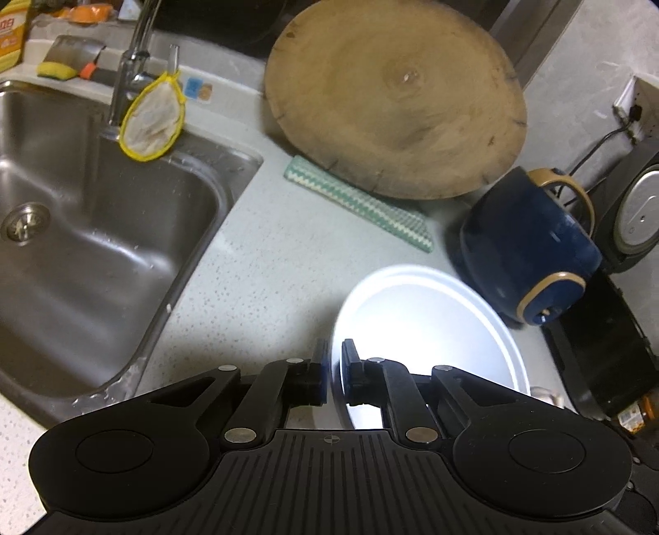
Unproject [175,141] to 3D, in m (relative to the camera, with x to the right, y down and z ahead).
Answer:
(-0.218, -0.182, 0.369)

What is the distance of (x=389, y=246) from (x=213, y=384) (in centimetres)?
34.0

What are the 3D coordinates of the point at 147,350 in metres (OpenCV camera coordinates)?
(-0.120, 0.052, 0.173)

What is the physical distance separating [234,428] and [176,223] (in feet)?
1.320

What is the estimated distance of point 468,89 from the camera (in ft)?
1.176

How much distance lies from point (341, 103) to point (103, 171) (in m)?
0.370

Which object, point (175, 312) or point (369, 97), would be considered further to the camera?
point (369, 97)

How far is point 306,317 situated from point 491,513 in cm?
22.2

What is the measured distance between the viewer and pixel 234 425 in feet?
0.210

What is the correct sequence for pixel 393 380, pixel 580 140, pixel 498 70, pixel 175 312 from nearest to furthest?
pixel 393 380 → pixel 175 312 → pixel 498 70 → pixel 580 140

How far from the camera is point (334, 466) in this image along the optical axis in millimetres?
52

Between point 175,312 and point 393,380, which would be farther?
point 175,312

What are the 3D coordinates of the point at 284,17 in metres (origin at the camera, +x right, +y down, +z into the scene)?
(-0.066, -0.363, 0.328)

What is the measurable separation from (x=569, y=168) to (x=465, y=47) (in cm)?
32.2

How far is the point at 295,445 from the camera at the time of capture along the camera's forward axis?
2.31 inches

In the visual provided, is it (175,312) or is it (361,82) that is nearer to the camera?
(175,312)

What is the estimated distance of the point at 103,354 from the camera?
329mm

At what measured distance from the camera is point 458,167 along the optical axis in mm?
408

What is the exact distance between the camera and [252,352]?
0.205m

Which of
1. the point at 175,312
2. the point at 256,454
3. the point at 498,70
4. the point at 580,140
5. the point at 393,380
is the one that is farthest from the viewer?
the point at 580,140

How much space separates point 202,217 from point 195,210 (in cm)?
1.9

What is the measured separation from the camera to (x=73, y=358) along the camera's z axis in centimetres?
29.6

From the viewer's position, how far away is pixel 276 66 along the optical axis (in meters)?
0.363
